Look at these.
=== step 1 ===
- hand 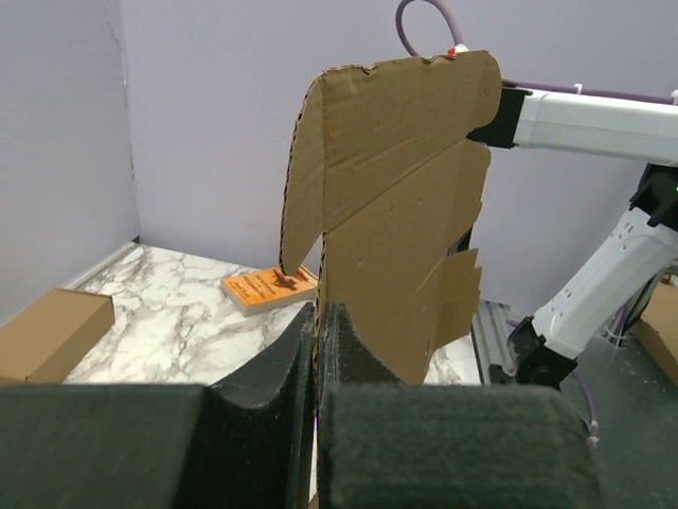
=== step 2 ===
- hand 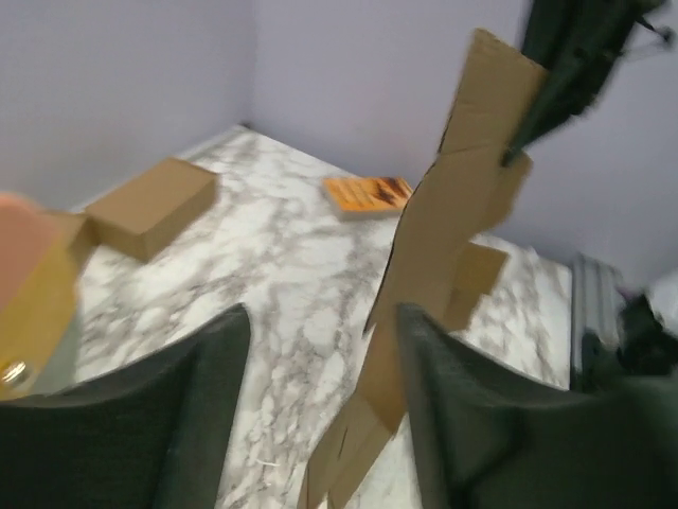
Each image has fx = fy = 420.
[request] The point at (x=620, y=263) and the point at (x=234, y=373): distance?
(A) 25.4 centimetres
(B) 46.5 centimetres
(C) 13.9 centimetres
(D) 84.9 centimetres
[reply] D
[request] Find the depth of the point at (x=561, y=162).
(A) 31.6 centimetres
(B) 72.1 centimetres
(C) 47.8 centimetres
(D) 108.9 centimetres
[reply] B
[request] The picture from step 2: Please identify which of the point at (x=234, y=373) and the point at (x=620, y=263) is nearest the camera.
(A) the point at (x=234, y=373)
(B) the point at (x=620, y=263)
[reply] A
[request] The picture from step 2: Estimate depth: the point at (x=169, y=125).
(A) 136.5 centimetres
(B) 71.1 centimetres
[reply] B
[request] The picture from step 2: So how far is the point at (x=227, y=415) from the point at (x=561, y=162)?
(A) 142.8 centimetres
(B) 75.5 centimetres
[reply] B
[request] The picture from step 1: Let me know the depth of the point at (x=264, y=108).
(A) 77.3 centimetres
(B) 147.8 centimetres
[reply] A
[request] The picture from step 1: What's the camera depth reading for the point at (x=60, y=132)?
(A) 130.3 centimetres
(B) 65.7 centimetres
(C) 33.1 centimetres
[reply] B
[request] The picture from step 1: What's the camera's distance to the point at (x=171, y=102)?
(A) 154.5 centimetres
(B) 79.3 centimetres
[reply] B
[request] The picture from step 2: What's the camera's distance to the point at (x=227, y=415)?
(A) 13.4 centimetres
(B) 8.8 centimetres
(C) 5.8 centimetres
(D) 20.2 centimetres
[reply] A
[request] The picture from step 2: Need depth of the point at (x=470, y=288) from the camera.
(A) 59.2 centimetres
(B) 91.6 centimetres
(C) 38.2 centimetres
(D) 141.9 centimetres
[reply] C
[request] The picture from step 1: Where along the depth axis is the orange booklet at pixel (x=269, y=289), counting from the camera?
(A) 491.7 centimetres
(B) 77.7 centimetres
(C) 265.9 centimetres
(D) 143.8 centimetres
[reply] B
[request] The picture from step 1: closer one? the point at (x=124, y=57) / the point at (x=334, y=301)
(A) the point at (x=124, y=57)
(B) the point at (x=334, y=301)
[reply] B
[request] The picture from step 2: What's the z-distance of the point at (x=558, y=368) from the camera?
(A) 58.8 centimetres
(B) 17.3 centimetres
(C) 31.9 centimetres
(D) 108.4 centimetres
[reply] A
